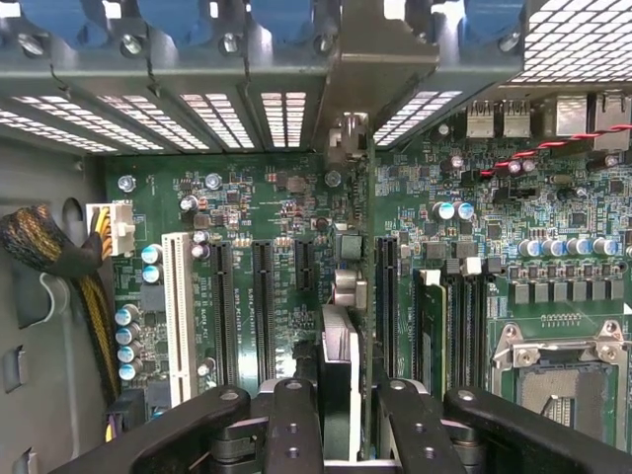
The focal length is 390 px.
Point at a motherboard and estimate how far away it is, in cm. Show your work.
Pixel: (262, 222)
Edges: (115, 279), (623, 296)
Size in pixels = sqrt((623 - 115)^2 + (296 - 279)^2) = 508 px
True size ≈ 25.9 cm
Distance from the camera = focal length * true size / size in pixels = 390 * 25.9 / 508 = 19.9 cm
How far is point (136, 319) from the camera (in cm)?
19.2
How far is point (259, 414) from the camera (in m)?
0.101
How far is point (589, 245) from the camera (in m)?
0.196
